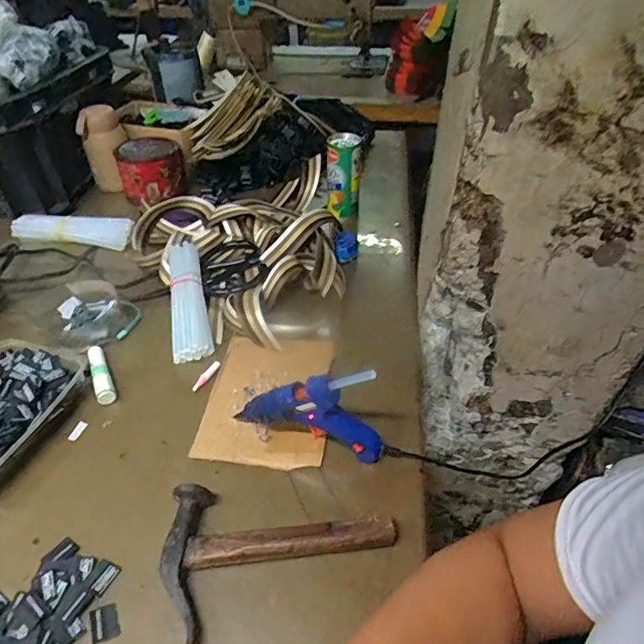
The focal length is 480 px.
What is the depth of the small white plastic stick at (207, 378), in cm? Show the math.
Edge pixels: (192, 390), (220, 362)
Actual span ≈ 4.4 cm
Span in pixels = sqrt((220 - 192)^2 + (390 - 362)^2) = 40 px
Distance = focal length * actual span / span in pixels = 480 * 4.4 / 40 = 52.8 cm
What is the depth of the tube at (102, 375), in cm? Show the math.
Edge pixels: (92, 346), (109, 405)
Actual span ≈ 6.8 cm
Span in pixels = sqrt((109 - 92)^2 + (405 - 346)^2) = 61 px
Distance = focal length * actual span / span in pixels = 480 * 6.8 / 61 = 53.5 cm
